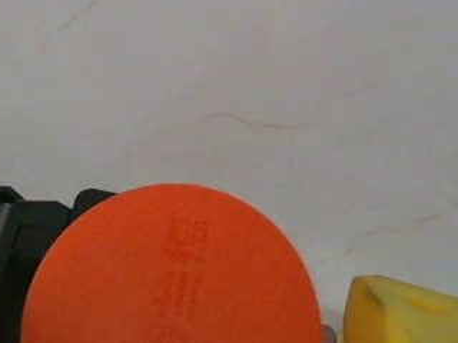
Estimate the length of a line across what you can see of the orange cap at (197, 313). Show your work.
Real size ≈ 4.3 cm
Edges: (23, 313), (318, 313)
Size in pixels = 318 - 23 = 295 px
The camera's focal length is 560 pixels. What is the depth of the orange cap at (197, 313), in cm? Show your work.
Distance = focal length * real size / size in pixels = 560 * 4.3 / 295 = 8.2 cm
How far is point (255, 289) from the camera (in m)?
0.081
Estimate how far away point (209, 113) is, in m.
0.498
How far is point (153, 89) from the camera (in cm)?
53.3
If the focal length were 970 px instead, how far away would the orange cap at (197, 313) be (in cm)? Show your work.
Distance = focal length * real size / size in pixels = 970 * 4.3 / 295 = 14.1 cm
